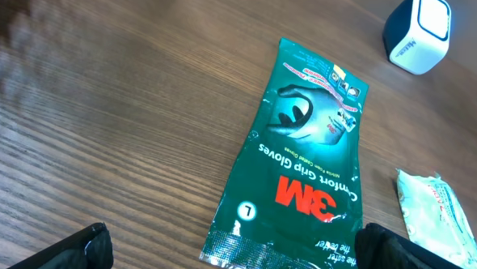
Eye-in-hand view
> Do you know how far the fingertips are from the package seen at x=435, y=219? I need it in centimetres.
29.1
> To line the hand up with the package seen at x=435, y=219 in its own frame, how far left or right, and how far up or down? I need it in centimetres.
right 21.6, down 12.6
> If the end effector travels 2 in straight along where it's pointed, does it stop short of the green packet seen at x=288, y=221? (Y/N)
Y
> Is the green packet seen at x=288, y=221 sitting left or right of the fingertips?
right
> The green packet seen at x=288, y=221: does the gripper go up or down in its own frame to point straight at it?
down
